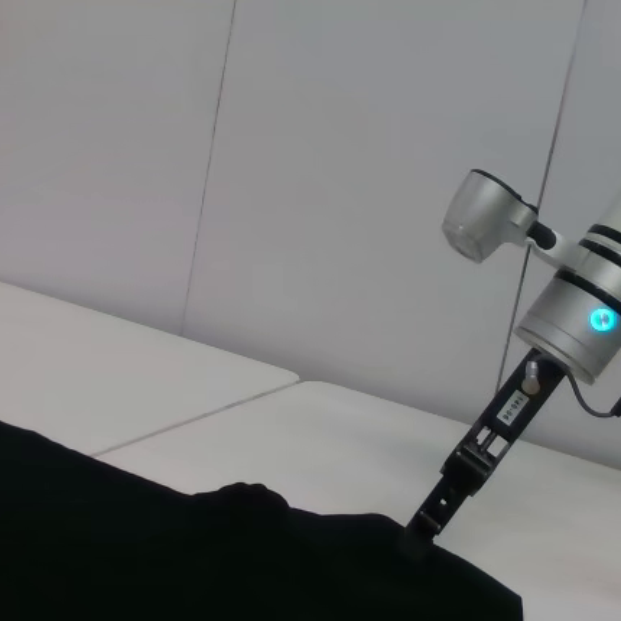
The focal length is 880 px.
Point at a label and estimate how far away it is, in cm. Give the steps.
Position in the image: (517, 400)
Opposite edges: (503, 420), (523, 393)
Apparent span = √((523 - 503)² + (420 - 393)²) = 34 px
Actual span ≈ 1.9 cm
Distance = focal length × actual span / apparent span = 880 × 1.9 / 34 = 49.2 cm
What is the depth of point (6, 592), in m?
0.426
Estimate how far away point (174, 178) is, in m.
1.000
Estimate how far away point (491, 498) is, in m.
0.672
